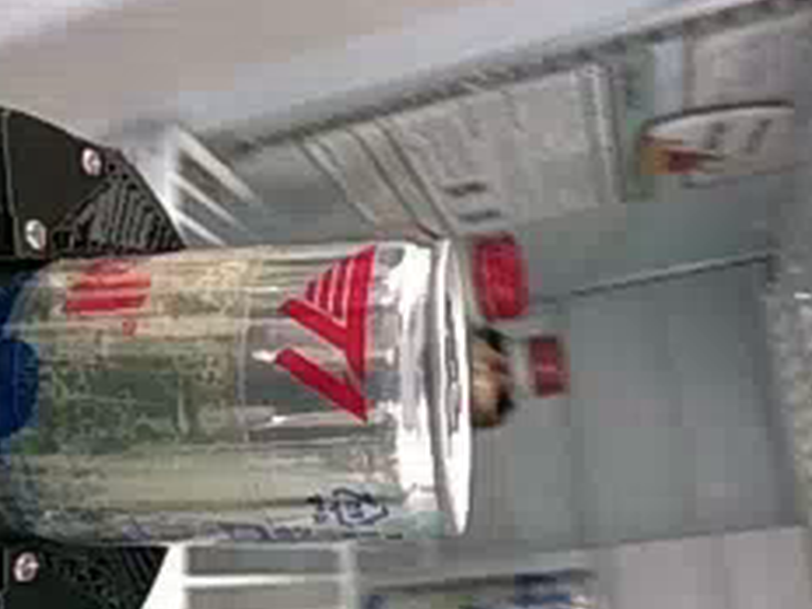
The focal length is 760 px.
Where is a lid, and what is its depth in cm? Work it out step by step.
Position in the image: (502, 285)
Endpoints: (496, 235), (503, 318)
Apparent size = √((503 − 496)² + (318 − 235)²) = 83 px
Actual size ≈ 3.5 cm
Depth = focal length × actual size ÷ apparent size = 760 × 3.5 ÷ 83 = 32.0 cm
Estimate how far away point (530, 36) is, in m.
0.30
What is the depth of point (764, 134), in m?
0.38
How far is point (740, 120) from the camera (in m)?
0.37
